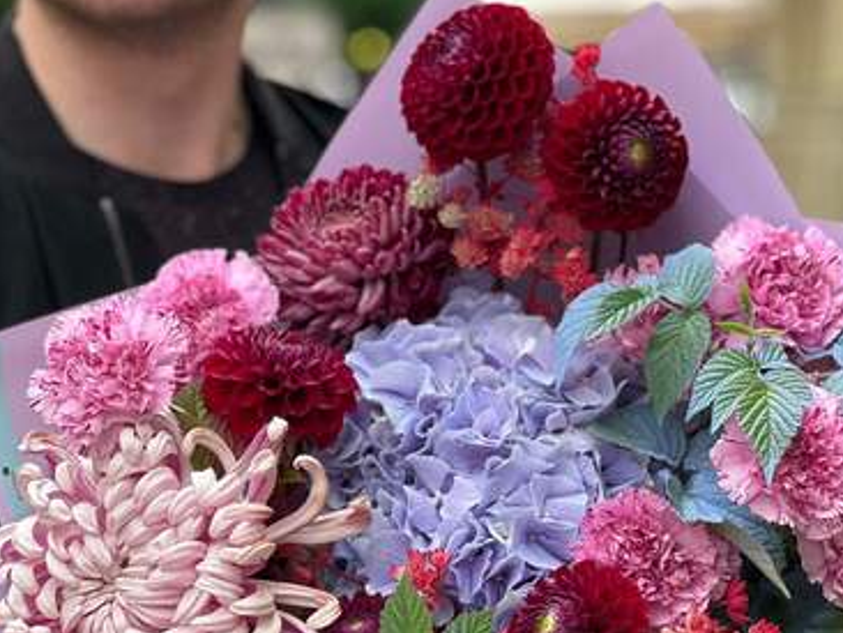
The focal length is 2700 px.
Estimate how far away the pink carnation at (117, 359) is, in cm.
204.7
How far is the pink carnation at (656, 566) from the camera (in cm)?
201.6
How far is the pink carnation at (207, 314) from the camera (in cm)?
214.8
